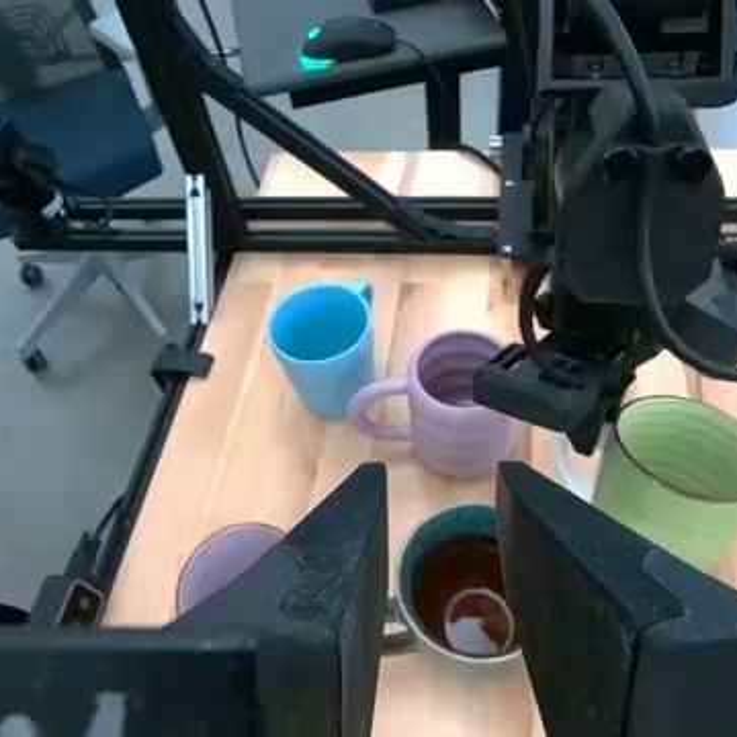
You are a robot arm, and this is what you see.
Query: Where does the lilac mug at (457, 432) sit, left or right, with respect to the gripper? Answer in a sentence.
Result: Horizontally, the lilac mug at (457, 432) is offset from the gripper to the right.
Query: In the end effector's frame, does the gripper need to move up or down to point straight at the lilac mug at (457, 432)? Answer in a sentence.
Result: To aim directly at the lilac mug at (457, 432), the end effector must shift, in its own frame, down.
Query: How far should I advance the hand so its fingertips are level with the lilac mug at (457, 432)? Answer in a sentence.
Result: The fingertips would come level with the lilac mug at (457, 432) after a forward move of 35.7 centimetres.
